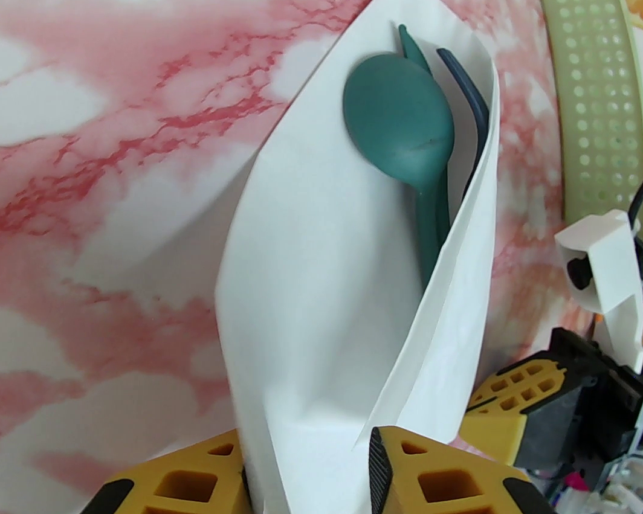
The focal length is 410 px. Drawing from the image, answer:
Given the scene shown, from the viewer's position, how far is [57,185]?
72 mm

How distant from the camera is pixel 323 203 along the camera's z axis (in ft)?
0.390

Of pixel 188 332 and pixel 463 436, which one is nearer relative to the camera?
pixel 188 332

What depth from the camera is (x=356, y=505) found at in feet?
0.505

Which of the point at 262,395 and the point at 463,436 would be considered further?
the point at 463,436

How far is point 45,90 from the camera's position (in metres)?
0.065

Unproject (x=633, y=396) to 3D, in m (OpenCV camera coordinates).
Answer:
(0.160, 0.073, 0.149)

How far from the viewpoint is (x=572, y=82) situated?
271 mm

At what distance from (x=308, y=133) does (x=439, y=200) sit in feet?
0.173

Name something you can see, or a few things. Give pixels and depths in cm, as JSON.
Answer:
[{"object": "napkin", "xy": [314, 293], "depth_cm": 11.9}, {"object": "spoon", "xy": [399, 118], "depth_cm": 11.8}, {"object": "utensils", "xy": [423, 130], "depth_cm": 11.9}]

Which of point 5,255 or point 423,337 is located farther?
point 423,337

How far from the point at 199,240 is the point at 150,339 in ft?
0.090

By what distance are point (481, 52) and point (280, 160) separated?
11.4 cm

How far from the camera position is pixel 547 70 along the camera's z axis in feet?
0.883

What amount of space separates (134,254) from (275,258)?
3.9 centimetres

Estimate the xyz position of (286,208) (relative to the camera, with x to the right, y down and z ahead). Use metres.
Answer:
(-0.010, -0.013, 0.111)

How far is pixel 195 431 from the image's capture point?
0.333 feet

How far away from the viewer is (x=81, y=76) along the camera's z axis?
0.231 ft
